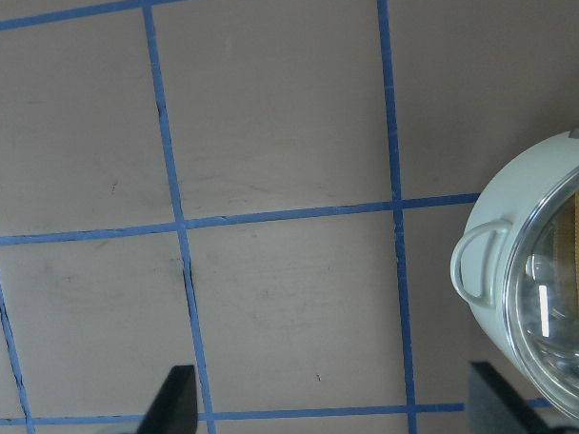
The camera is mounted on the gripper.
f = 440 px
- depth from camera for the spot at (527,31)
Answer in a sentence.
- I'd estimate 0.418 meters.
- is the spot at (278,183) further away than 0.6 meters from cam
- nope
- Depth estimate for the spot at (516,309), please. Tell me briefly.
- About 0.336 meters from the camera.
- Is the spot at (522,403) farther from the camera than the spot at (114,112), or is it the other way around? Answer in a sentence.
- I think the spot at (114,112).
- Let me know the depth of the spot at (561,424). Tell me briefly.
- Approximately 0.482 meters.
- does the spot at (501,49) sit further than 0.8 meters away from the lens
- nope
